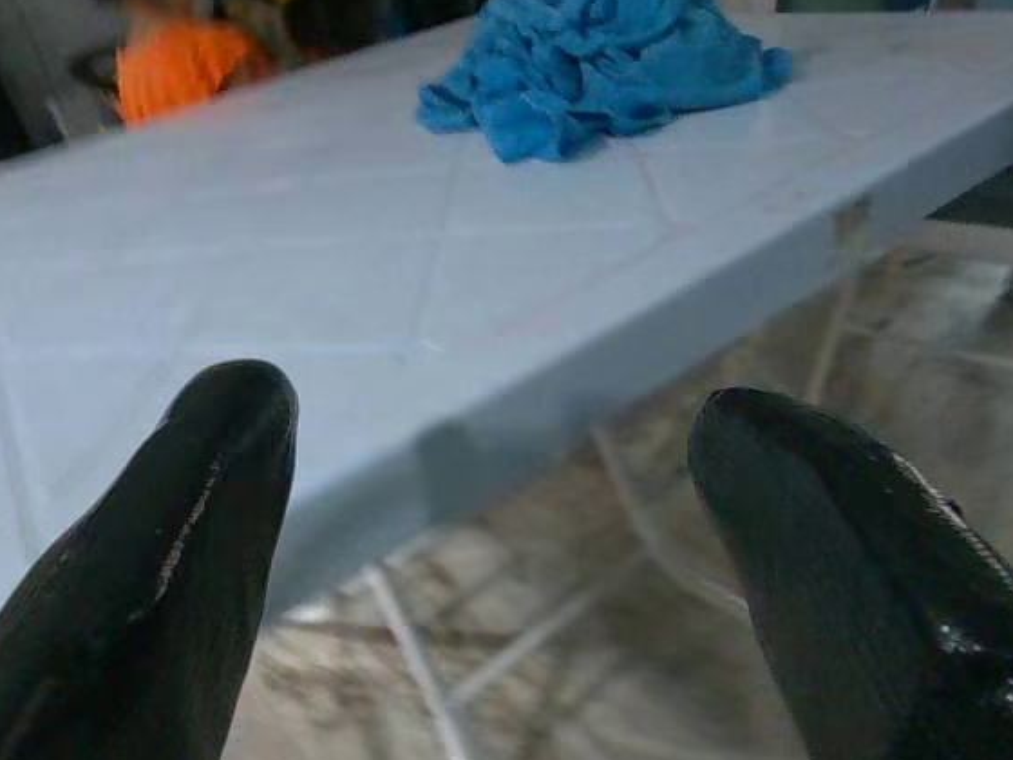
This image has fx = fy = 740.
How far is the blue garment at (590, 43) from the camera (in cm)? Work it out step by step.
Actual size ≈ 21.7 cm
Edge pixels: (418, 98), (716, 4)
Apparent size = √((716 - 418)² + (98 - 4)²) = 312 px
Depth = focal length × actual size / apparent size = 740 × 21.7 / 312 = 51.5 cm
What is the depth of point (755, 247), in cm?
30.1
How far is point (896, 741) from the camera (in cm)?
6.4
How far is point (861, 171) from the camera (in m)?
0.348
